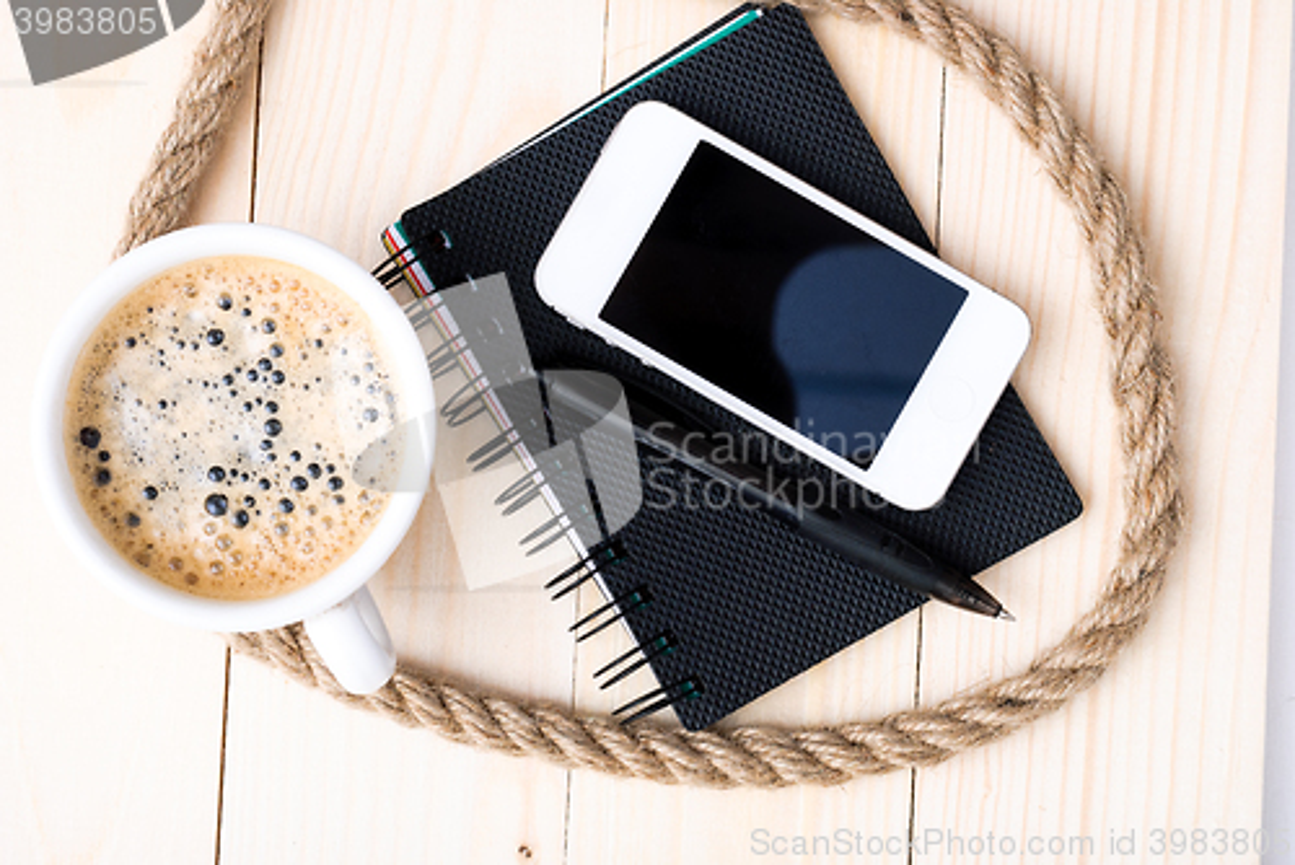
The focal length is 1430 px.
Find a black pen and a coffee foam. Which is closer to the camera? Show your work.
Black pen: at (796, 516), depth ~ 36.0 cm
Coffee foam: at (231, 428), depth ~ 31.8 cm
Compare the depths: 31.8 < 36.0
Closer to the camera: coffee foam
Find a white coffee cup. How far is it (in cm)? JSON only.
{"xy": [345, 584], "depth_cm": 31.1}
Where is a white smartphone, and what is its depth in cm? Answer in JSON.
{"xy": [780, 304], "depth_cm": 36.0}
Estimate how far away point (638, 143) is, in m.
0.36
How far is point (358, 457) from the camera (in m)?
0.32
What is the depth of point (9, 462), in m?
0.37
